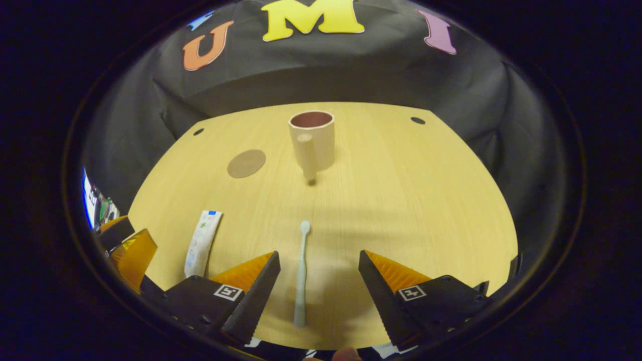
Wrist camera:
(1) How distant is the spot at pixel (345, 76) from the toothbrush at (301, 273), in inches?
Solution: Around 24.7 in.
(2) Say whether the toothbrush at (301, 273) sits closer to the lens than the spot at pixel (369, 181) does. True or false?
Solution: true
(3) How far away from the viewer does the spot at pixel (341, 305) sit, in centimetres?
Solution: About 14.9 cm.
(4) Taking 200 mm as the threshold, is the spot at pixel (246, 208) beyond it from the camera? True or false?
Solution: true
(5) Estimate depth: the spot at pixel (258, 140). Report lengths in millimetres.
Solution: Roughly 393 mm.
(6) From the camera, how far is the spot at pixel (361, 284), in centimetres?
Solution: The camera is 16.8 cm from the spot at pixel (361, 284).
